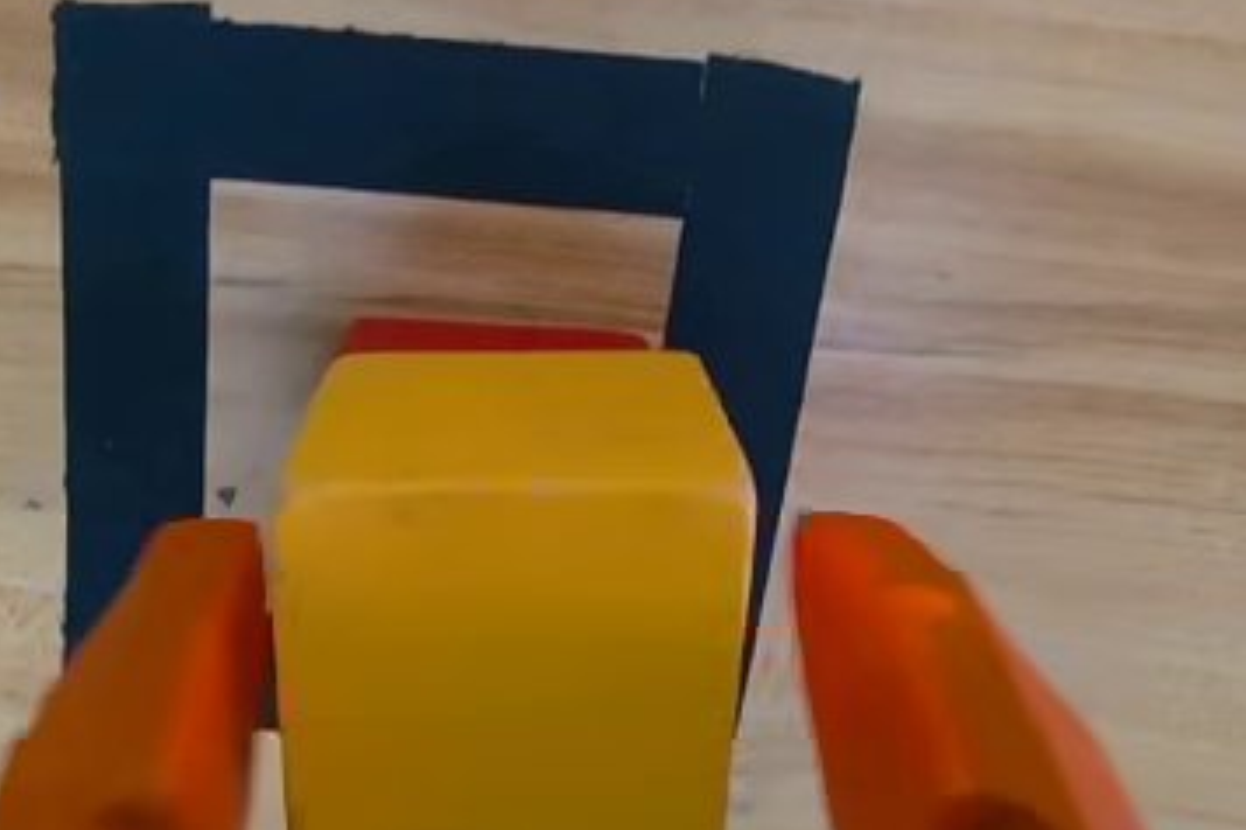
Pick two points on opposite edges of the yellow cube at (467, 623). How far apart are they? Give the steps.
Actual size ≈ 3.9 cm
Edge pixels: (274, 623), (743, 623)
Apparent size = 743 - 274 = 469 px
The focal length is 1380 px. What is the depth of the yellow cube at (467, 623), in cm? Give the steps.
Distance from the camera = focal length · actual size / apparent size = 1380 · 3.9 / 469 = 11.5 cm
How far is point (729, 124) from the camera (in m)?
0.18
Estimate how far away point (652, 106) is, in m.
0.17
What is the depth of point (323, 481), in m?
0.11
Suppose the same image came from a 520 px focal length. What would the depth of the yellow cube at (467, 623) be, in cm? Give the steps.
Distance from the camera = focal length · actual size / apparent size = 520 · 3.9 / 469 = 4.3 cm
